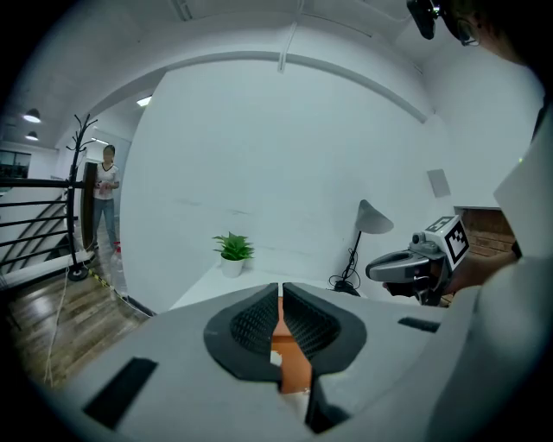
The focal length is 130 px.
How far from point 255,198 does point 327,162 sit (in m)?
0.424

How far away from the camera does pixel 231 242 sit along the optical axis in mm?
547

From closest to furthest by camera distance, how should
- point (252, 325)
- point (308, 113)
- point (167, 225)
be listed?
point (252, 325) < point (308, 113) < point (167, 225)

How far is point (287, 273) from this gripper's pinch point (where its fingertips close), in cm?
62.2

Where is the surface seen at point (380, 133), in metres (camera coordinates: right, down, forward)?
(0.660, -0.557, 0.617)

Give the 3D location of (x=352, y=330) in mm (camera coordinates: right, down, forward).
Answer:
(31, 47, 41)

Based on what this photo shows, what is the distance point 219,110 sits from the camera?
599 mm

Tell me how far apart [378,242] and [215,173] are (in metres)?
1.012

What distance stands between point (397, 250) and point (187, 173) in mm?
1382

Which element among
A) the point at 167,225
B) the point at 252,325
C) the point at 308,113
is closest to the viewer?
the point at 252,325

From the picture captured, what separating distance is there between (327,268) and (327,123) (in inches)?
32.40

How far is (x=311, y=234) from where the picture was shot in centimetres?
66.5

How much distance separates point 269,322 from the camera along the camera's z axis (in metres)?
0.084

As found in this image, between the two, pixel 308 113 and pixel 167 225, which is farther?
pixel 167 225

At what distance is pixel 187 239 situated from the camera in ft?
2.171

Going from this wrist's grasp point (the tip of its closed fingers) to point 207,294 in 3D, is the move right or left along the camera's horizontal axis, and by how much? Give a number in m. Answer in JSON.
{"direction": "left", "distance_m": 0.263}

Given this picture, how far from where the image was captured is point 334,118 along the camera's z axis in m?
0.610

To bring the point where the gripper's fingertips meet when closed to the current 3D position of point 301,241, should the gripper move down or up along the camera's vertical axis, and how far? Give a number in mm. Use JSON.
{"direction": "down", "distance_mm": 59}

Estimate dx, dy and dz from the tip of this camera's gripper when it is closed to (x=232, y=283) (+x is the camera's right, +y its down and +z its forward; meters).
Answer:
(-0.205, 0.223, 0.404)

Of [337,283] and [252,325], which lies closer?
[252,325]

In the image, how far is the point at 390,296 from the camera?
70.0 centimetres

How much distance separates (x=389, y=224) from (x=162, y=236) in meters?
1.153

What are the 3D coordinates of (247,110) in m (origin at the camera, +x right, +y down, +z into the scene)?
(-0.171, -0.617, 0.603)

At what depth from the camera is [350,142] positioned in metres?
0.623

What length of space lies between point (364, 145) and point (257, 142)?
2.023ft

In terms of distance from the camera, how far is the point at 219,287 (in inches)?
18.38

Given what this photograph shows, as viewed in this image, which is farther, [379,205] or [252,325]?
[379,205]
